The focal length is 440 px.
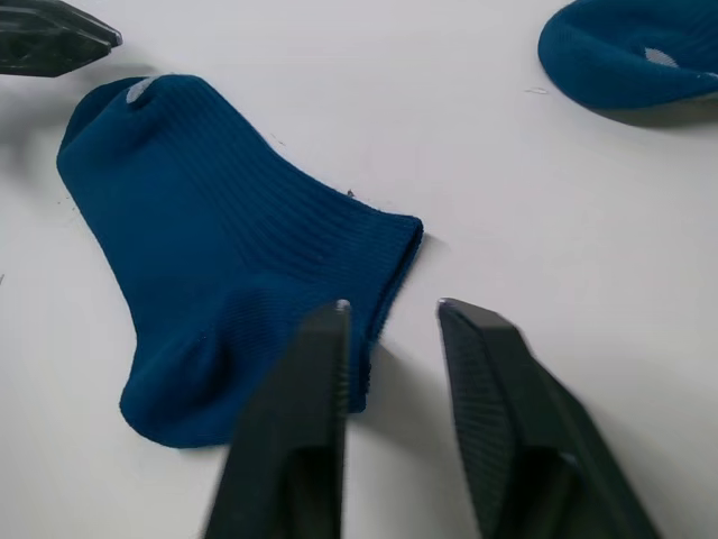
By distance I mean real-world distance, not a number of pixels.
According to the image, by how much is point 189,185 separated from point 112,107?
0.06 m

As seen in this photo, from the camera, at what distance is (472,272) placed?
0.13 m

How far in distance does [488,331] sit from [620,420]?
52mm

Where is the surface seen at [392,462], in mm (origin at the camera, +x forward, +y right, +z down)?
(98, 8, 43)

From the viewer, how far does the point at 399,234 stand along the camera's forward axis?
0.14 metres

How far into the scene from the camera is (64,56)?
0.20 m

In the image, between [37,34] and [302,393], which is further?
[37,34]

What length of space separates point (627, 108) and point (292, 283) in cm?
12.3

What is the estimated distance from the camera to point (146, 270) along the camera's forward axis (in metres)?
0.16

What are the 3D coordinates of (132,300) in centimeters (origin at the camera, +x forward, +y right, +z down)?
(15.6, -8.0, 1.2)

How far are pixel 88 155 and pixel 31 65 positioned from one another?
0.05 m

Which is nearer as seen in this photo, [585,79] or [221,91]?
[585,79]

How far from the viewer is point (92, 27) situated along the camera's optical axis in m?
0.20

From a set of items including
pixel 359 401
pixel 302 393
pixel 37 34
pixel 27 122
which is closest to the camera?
pixel 302 393

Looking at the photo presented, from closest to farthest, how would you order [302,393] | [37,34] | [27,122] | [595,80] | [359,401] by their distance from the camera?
1. [302,393]
2. [359,401]
3. [595,80]
4. [37,34]
5. [27,122]

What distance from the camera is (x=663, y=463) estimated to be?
95mm

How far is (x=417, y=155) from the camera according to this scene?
6.18 inches

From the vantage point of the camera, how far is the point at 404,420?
108mm

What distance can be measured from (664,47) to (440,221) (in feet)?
0.33

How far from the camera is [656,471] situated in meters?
0.10

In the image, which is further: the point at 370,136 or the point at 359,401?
the point at 370,136

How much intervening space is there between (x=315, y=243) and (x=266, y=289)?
0.072ft

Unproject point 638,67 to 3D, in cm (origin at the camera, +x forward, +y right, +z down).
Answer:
(13.4, 8.8, -6.2)
